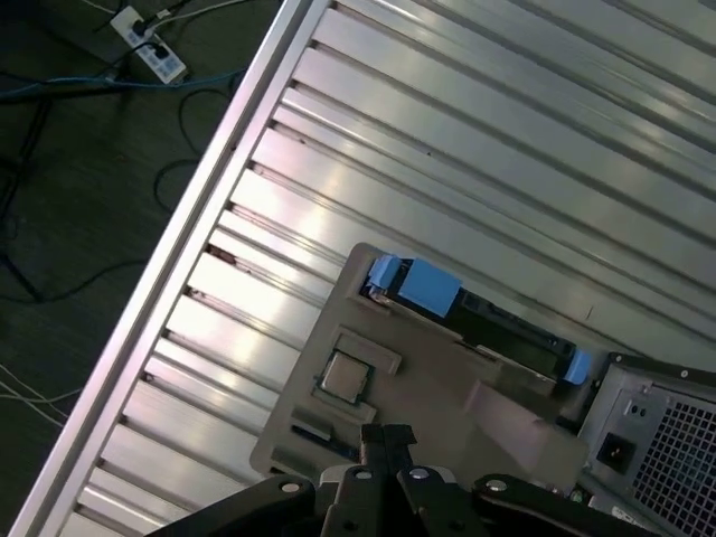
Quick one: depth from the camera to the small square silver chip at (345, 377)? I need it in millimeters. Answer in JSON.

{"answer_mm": 358}

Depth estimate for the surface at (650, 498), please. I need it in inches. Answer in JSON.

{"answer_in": 11.4}

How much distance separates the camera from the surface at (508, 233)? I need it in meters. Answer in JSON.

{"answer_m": 0.384}

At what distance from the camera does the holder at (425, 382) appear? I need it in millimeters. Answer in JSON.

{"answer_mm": 368}

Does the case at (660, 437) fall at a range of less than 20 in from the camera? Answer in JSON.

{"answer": true}

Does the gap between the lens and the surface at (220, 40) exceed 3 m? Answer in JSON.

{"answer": false}

